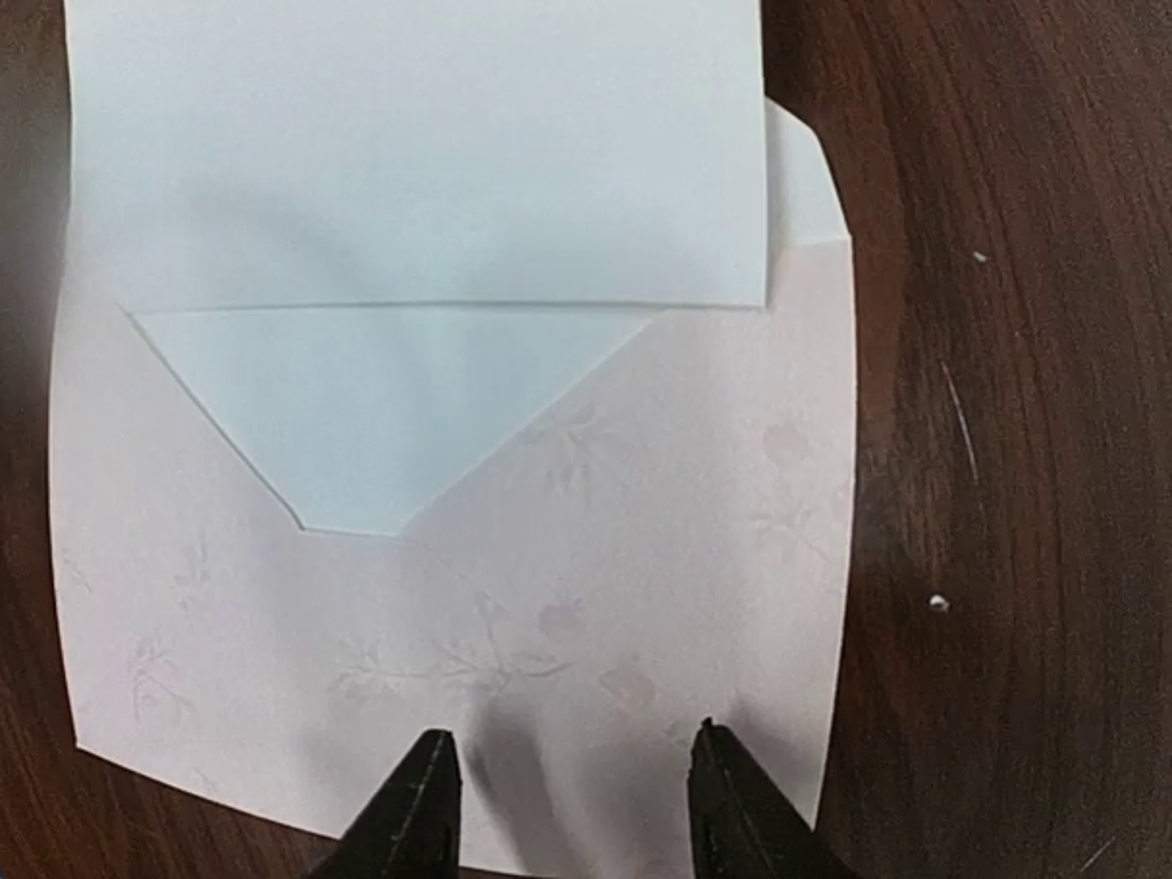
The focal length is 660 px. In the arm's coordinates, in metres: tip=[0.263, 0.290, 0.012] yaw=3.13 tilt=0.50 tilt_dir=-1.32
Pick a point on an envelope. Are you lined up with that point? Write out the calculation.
Envelope: at (625, 579)
Spot straight below the gripper: (578, 751)
Gap right in the image ≈ 0.008 m
Gap up in the image ≈ 0.029 m
Image right, in the arm's axes = (cos(yaw), sin(yaw)) = (cos(3.13), sin(3.13)) = (-1.000, 0.012)
Image up, in the arm's axes = (-sin(yaw), cos(yaw)) = (-0.012, -1.000)
Move = gap right * image right + gap up * image up = 0.008 * (-1.000, 0.012) + 0.029 * (-0.012, -1.000) = (-0.008, -0.029) m
Goal = tip + move = (0.263, 0.290) + (-0.008, -0.029) = (0.255, 0.261) m
Length of the move = sqrt((-0.008)^2 + (-0.029)^2) = 0.030 m
Lined up (within 0.02 m)? 0.030 >= 0.02, so no
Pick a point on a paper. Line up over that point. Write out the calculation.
Paper: at (313, 128)
Spot straight below the gripper: (578, 751)
Gap right in the image ≈ -0.046 m
Gap up in the image ≈ 0.107 m
Image right, in the arm's axes = (cos(yaw), sin(yaw)) = (cos(3.13), sin(3.13)) = (-1.000, 0.012)
Image up, in the arm's axes = (-sin(yaw), cos(yaw)) = (-0.012, -1.000)
Move = gap right * image right + gap up * image up = -0.046 * (-1.000, 0.012) + 0.107 * (-0.012, -1.000) = (0.045, -0.108) m
Goal = tip + move = (0.263, 0.290) + (0.045, -0.108) = (0.308, 0.182) m
Length of the move = sqrt(0.045^2 + (-0.108)^2) = 0.117 m
Lined up to begin with (within 0.02 m)? 0.117 >= 0.02, so no
